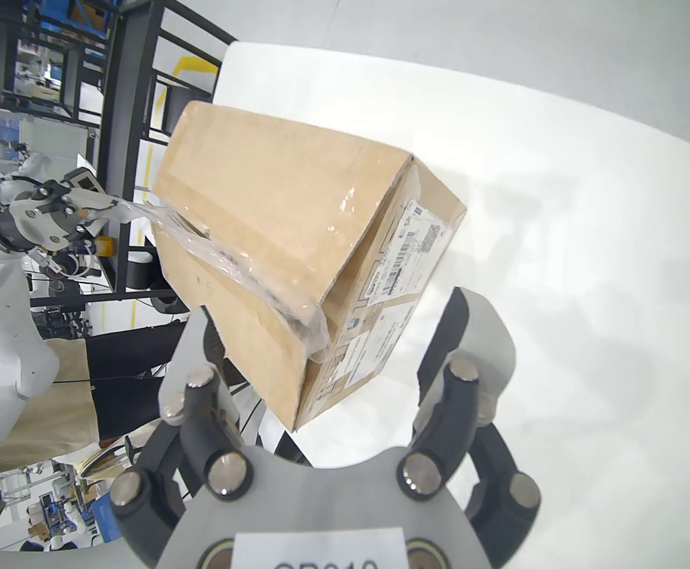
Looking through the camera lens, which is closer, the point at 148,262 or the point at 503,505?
the point at 503,505

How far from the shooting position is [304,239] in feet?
0.584

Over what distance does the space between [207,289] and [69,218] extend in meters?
0.206

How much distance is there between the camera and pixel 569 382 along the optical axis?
0.757ft

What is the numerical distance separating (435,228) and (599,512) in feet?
1.021

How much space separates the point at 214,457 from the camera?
6.0 centimetres

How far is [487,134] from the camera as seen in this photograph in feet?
0.856

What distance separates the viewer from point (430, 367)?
9.2 centimetres

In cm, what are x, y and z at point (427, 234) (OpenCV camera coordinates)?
(7.2, -3.9, 22.1)

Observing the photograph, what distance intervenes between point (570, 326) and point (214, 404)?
0.291m

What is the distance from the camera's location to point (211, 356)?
0.303 feet

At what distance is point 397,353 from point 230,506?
0.990ft

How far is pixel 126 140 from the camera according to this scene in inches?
23.73

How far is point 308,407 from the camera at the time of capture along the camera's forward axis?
0.219m

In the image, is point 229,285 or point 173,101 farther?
point 173,101

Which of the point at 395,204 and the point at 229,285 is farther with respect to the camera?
the point at 229,285

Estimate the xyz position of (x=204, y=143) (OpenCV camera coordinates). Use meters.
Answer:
(-0.148, -0.147, 0.265)

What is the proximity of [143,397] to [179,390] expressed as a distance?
106.6 centimetres

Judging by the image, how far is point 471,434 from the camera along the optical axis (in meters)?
0.064

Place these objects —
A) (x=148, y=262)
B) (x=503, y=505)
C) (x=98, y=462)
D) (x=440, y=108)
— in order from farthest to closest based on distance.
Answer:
(x=148, y=262) > (x=98, y=462) > (x=440, y=108) > (x=503, y=505)

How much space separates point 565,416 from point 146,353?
1137 mm

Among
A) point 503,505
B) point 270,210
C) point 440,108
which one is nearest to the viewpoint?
point 503,505

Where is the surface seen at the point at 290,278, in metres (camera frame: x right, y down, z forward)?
(-0.036, -0.001, 0.179)
